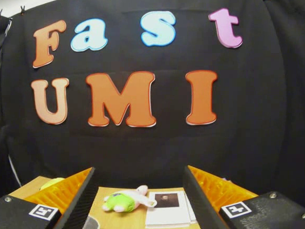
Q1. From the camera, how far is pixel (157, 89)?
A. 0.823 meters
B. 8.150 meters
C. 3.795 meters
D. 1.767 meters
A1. A.

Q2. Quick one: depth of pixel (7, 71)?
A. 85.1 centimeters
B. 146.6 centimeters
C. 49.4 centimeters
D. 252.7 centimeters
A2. A.

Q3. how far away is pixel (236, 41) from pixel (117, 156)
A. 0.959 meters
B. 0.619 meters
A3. A.

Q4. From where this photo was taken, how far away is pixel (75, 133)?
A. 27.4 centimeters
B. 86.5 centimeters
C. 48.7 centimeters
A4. B.

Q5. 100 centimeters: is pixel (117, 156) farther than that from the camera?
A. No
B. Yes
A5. A.

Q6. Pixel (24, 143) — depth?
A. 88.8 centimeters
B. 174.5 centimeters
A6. A.

